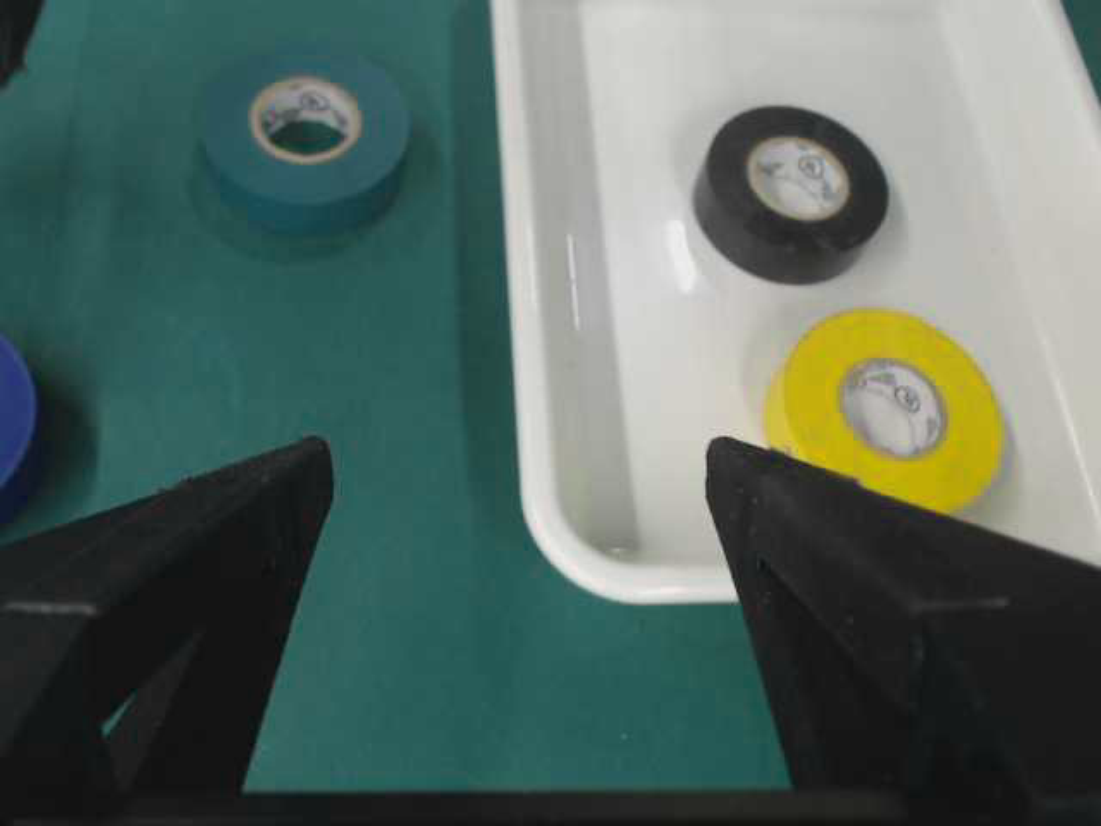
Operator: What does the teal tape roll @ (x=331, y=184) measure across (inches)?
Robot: 2.6 in
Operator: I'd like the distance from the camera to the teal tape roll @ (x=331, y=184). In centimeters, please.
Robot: 36.4 cm from the camera.
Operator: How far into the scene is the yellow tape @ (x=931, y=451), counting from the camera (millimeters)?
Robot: 349 mm from the camera.
